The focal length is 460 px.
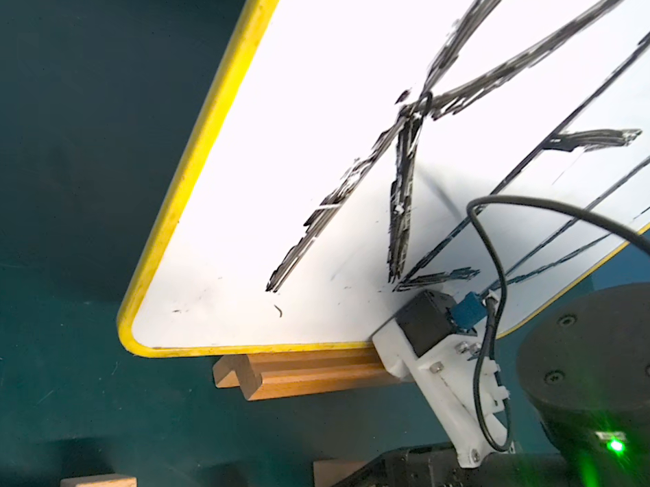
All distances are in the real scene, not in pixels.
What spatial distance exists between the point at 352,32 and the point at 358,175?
0.179 feet

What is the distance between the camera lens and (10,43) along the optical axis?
244 millimetres

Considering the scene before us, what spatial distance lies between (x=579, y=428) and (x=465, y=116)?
0.112 m

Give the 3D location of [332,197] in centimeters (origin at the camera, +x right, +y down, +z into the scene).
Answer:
(0.1, -1.5, 18.5)

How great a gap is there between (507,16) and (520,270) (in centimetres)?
19.0

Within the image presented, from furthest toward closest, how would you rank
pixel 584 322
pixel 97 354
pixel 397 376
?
pixel 397 376, pixel 97 354, pixel 584 322

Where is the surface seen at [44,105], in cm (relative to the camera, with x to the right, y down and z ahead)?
(-16.1, -7.5, 24.7)

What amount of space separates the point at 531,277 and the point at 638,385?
174 millimetres

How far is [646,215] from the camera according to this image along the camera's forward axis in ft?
1.148

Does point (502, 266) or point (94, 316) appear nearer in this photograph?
point (94, 316)

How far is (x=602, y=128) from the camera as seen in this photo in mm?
243

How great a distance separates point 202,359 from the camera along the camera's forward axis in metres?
0.271

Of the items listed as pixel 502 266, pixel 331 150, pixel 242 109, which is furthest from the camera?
pixel 502 266

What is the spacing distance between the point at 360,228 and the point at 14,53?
0.705 feet

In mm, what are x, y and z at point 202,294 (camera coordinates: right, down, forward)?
(-52, 20, 186)

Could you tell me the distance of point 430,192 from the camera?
21.4 centimetres

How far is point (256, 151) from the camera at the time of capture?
0.490 ft

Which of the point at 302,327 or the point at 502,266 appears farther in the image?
the point at 502,266

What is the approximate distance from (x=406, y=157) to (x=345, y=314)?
0.320 ft

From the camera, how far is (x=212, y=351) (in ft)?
0.727

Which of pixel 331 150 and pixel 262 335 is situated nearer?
pixel 331 150

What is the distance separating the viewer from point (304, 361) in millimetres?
259

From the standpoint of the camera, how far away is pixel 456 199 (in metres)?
0.229
